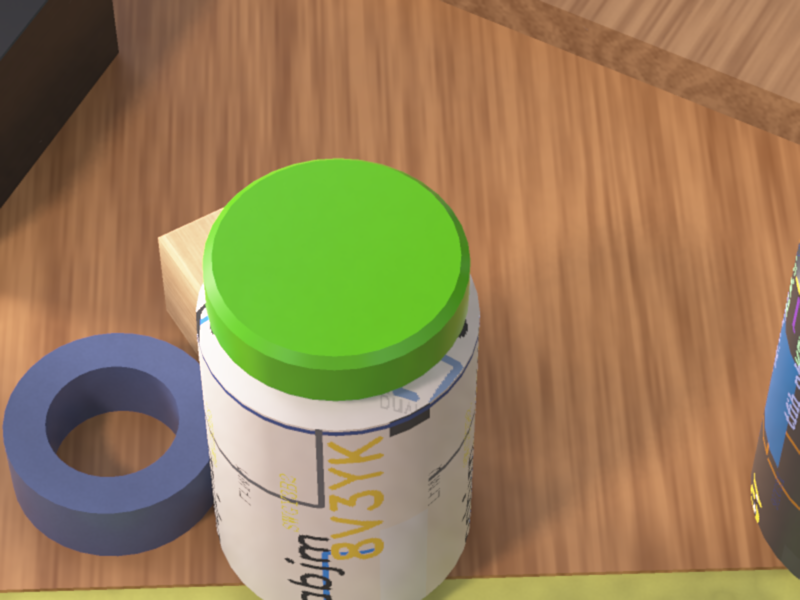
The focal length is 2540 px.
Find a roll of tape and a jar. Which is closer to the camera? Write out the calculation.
Roll of tape: pixel (89, 393), depth ≈ 62.3 cm
Jar: pixel (339, 382), depth ≈ 51.6 cm
Depths: 51.6 < 62.3
Answer: jar
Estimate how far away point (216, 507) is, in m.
0.59
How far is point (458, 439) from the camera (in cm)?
55.5
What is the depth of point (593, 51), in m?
0.70
